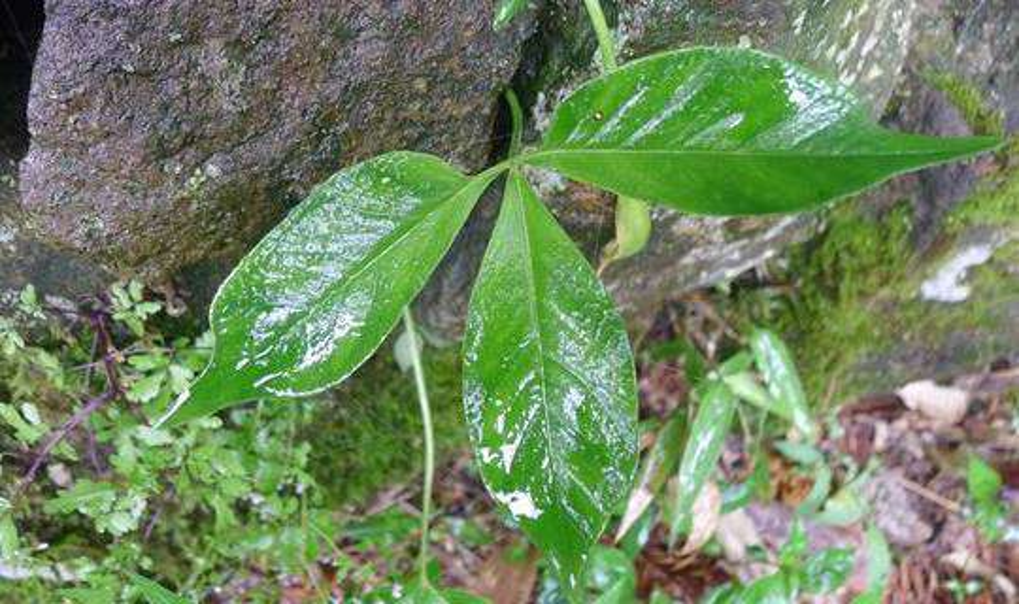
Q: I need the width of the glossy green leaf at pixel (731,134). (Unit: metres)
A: I'd estimate 0.042 m.
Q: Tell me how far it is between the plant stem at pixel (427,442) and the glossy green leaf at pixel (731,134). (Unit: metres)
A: I get 0.170 m.
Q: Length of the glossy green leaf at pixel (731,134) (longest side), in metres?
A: Around 0.114 m long.
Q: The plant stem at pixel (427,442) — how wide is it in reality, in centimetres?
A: roughly 0.3 cm
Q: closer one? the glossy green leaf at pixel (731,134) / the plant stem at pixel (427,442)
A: That's the glossy green leaf.
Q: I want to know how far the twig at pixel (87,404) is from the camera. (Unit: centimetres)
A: Its depth is about 45.2 cm.
